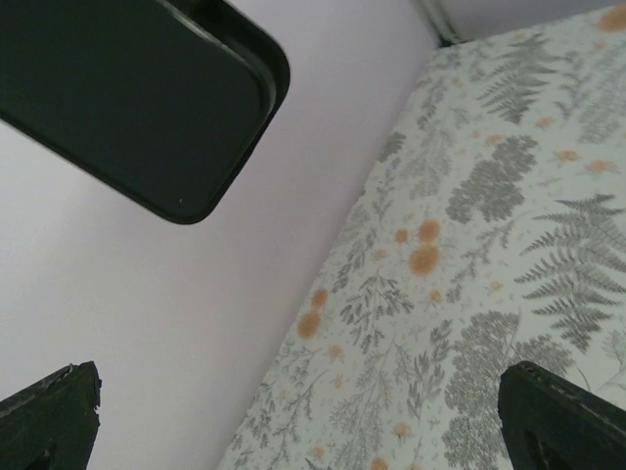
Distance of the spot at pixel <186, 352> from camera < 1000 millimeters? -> yes
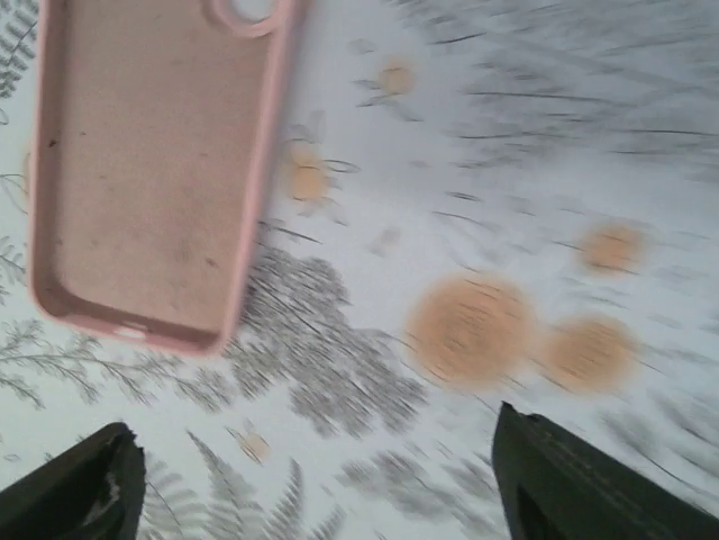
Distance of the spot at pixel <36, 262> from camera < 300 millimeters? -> yes
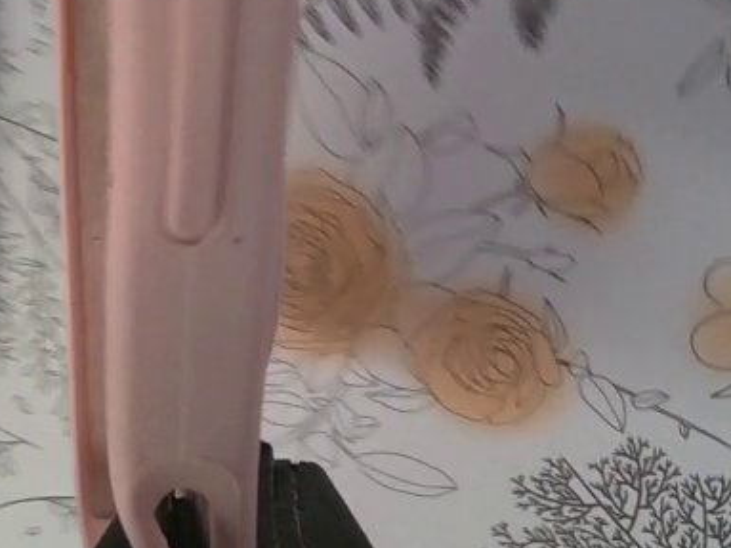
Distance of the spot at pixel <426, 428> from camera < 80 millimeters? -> no
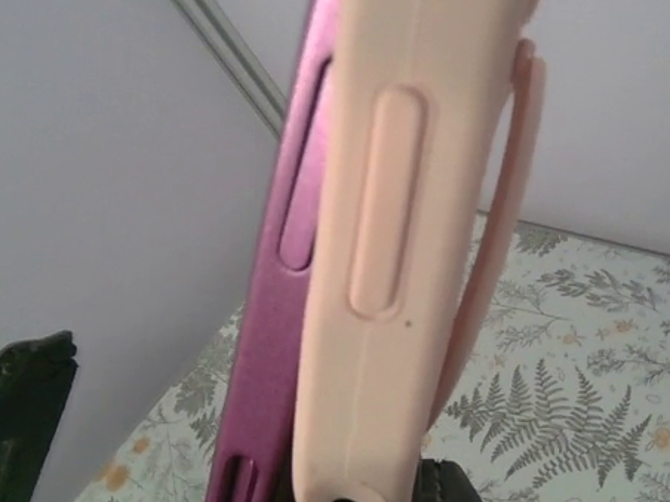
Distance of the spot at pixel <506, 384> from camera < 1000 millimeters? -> yes
